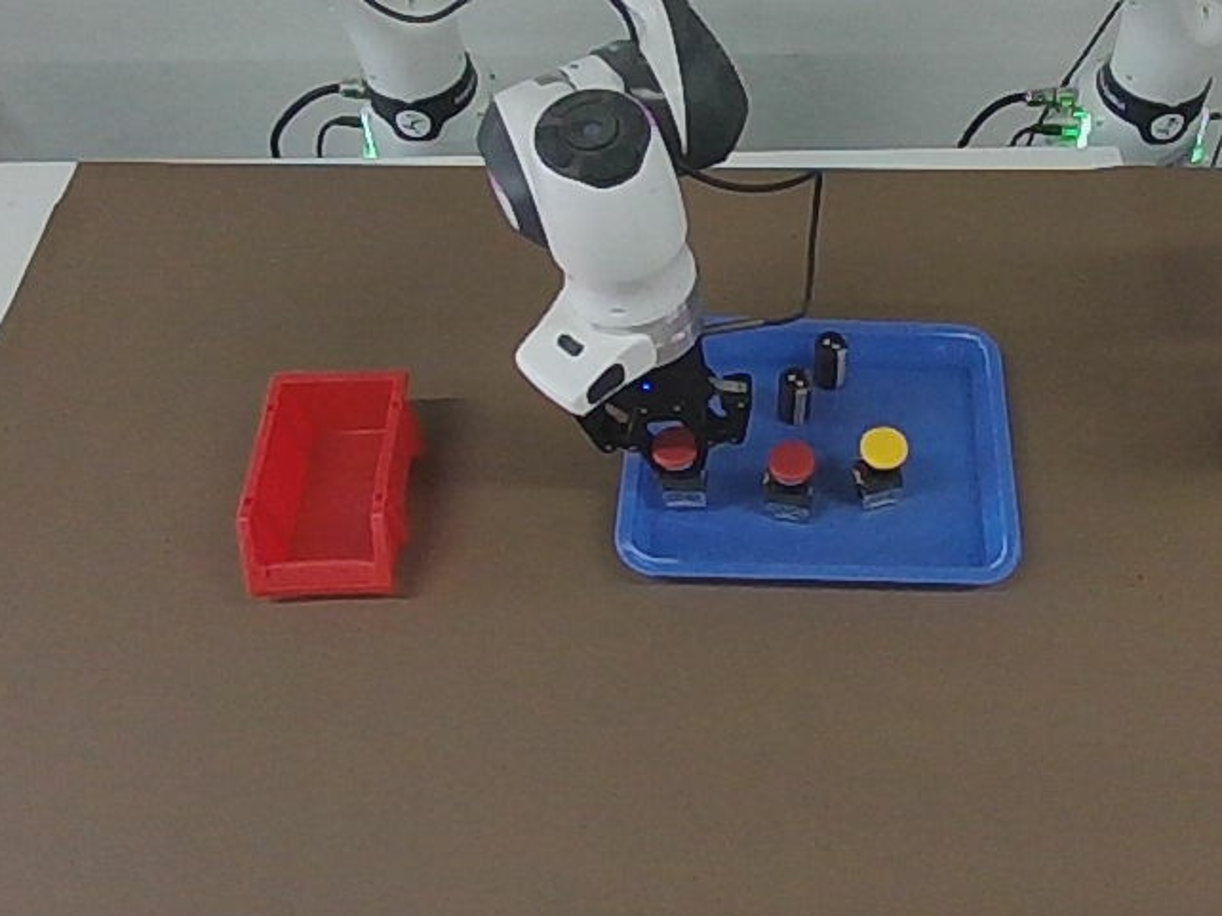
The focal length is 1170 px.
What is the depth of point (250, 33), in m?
1.820
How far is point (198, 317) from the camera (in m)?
1.113
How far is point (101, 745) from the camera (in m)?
0.877
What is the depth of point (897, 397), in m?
1.075
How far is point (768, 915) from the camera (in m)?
0.819
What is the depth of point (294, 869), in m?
0.830
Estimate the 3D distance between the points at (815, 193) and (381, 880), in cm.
75.2
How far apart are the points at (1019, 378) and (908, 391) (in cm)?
10.6
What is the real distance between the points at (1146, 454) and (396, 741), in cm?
67.1
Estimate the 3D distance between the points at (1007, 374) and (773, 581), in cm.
30.3
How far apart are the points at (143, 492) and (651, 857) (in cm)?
54.3
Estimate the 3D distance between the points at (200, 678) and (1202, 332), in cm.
92.6
